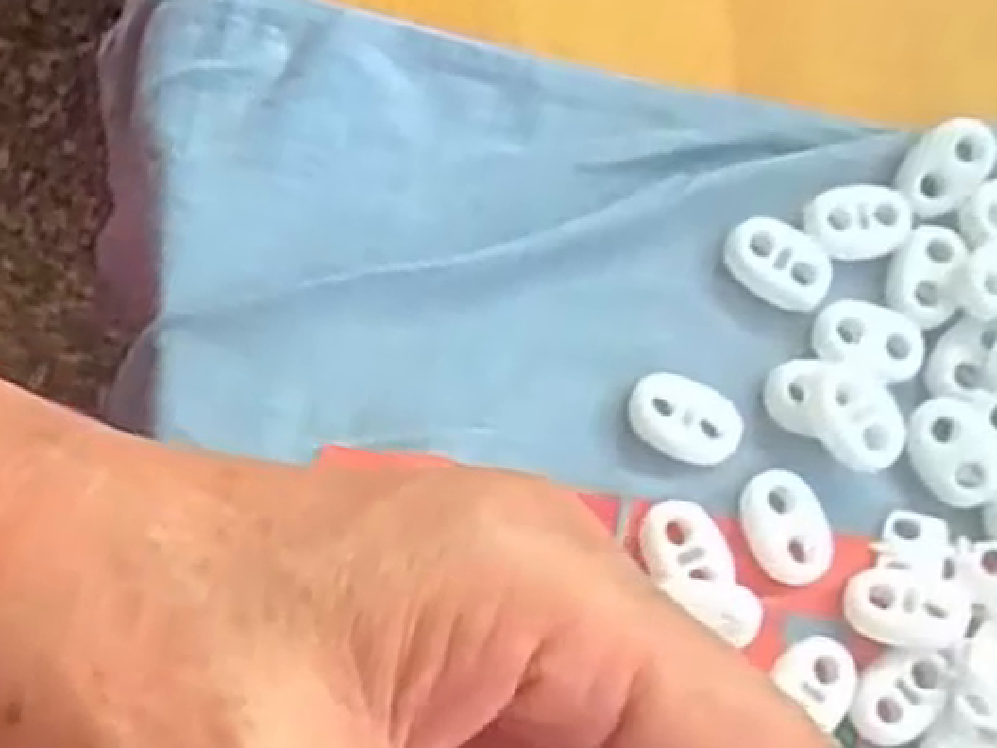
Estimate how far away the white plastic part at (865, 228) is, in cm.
28.0
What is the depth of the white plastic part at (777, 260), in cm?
27.8
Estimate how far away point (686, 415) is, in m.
0.269
